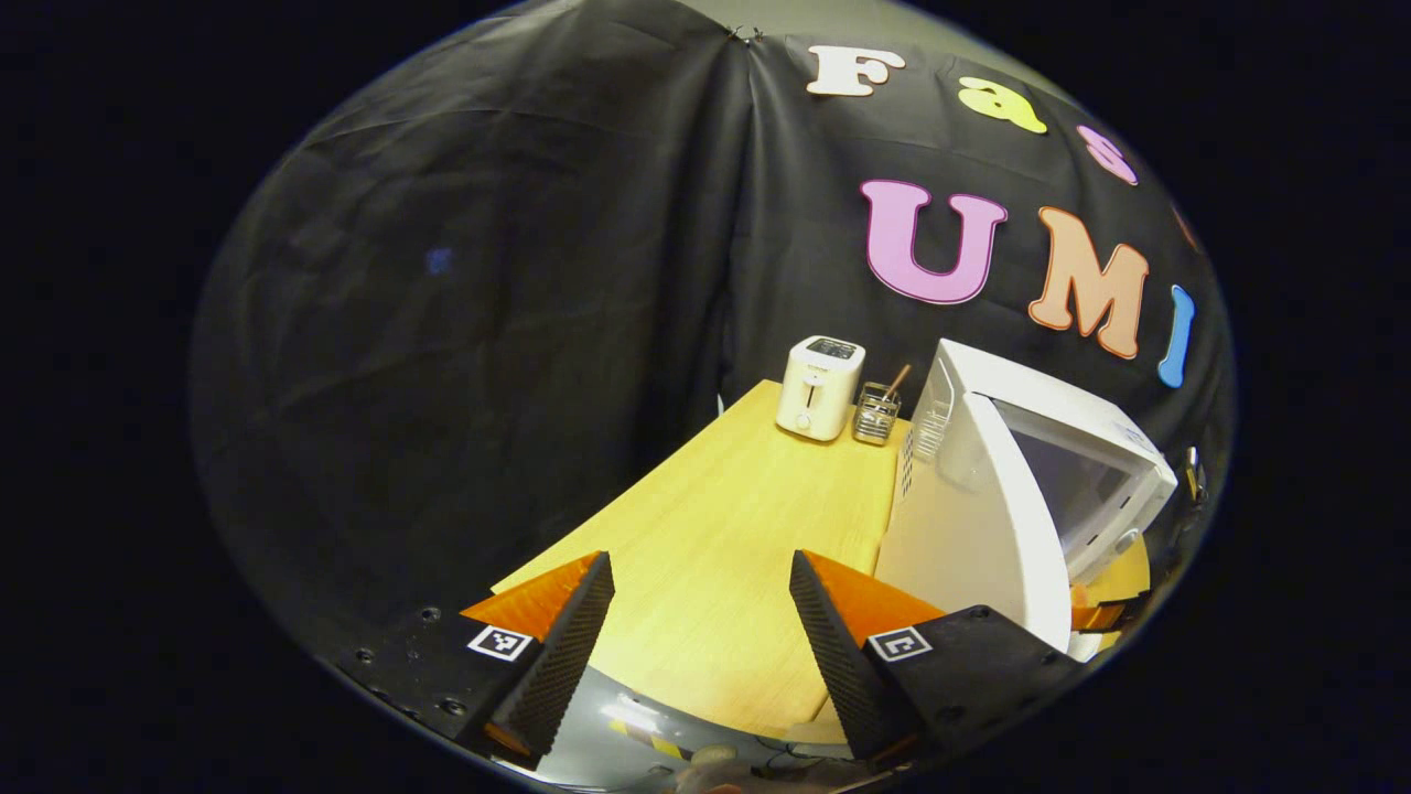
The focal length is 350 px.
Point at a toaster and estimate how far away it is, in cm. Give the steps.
Pixel: (818, 386)
Edge pixels: (783, 378), (853, 397)
Apparent size = √((853 − 783)² + (397 − 378)²) = 73 px
Physical size ≈ 12.5 cm
Distance from the camera = focal length × physical size / apparent size = 350 × 12.5 / 73 = 59.9 cm
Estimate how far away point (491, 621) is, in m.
0.07
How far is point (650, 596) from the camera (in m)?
0.30
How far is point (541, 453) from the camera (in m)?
0.49
